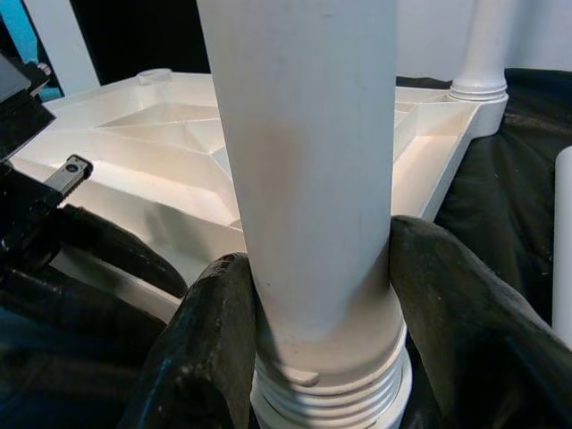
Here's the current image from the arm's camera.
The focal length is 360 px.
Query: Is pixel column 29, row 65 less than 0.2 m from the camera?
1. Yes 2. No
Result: 1.
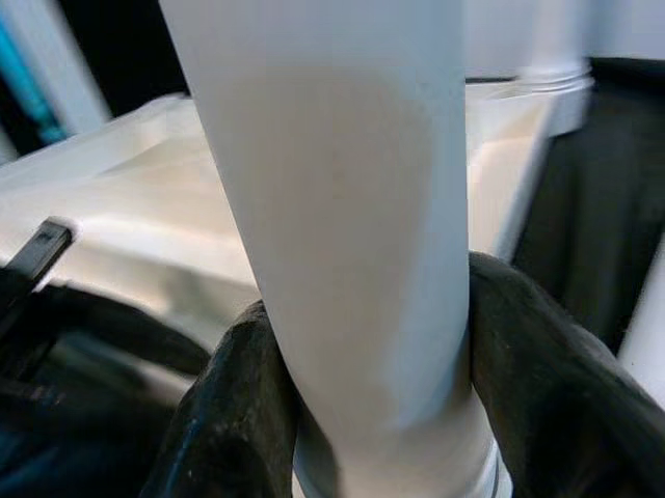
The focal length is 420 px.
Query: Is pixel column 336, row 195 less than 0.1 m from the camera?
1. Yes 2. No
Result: 1.
